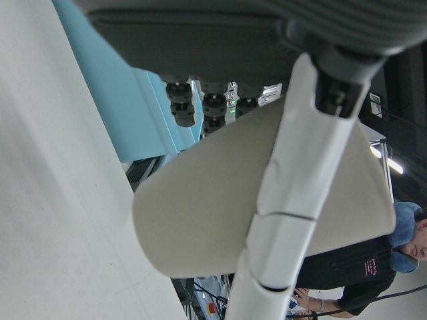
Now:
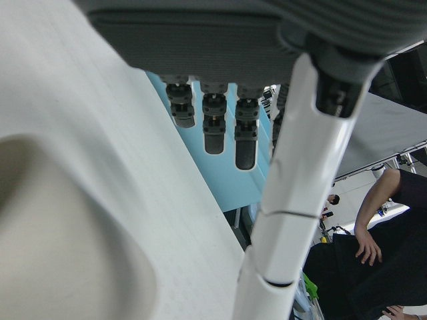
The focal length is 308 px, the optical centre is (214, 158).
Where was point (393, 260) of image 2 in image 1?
hidden
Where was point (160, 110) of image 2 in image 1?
[56, 32]
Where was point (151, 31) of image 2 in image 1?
on the gripper
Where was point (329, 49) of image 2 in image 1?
on the gripper
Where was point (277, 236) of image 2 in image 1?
moved
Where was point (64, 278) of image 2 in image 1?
out of view
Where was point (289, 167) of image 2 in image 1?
moved
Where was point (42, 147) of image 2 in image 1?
out of view
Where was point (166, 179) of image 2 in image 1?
[41, 100]
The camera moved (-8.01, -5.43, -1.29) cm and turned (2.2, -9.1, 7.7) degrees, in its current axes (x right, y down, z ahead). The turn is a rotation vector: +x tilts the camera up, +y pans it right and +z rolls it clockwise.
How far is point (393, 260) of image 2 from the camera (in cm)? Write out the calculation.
Same point in image 1: hidden, so can't triangulate
Depth: about 123.7 cm
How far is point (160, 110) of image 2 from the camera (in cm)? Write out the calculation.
Same point in image 1: (56, 32)
Lens distortion: small
With the camera's turn undone = (56, 32) rotated by (-2.2, 9.1, -7.7) degrees = (102, 71)
Shift in x = 102 - 160 = -58 px
Pixels from centre = 102 - 214 = -112 px
Depth = (focal length * move right - pixels from centre * move ahead) / shift = (308 * (-8.01) - (-112) * (-1.29)) / (-58) = (-2467.08 - 144.48) / (-58) = -2611.56 / (-58) = 45.0 cm
